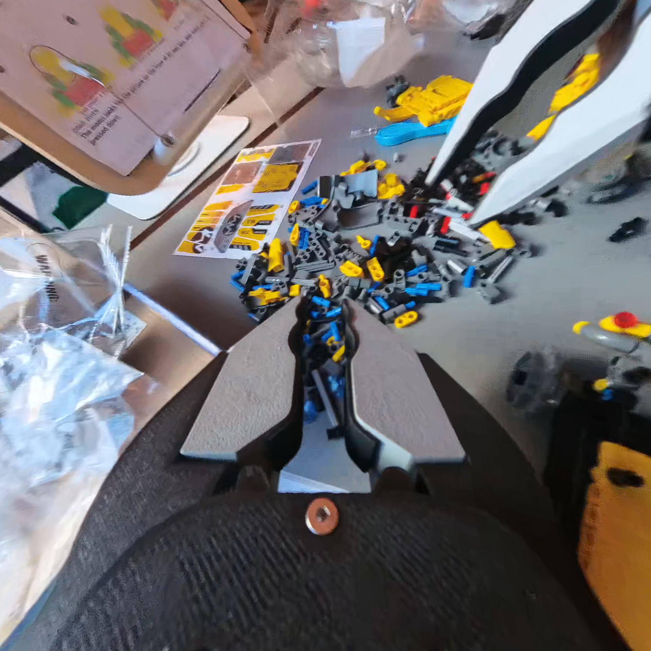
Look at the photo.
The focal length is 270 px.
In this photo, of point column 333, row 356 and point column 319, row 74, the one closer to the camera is point column 333, row 356.
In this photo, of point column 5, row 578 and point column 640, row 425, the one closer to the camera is point column 640, row 425.
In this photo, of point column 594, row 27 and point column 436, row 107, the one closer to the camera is point column 594, row 27.
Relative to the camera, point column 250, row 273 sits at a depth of 25.2 cm.
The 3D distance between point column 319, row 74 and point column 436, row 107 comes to 14.2 cm.
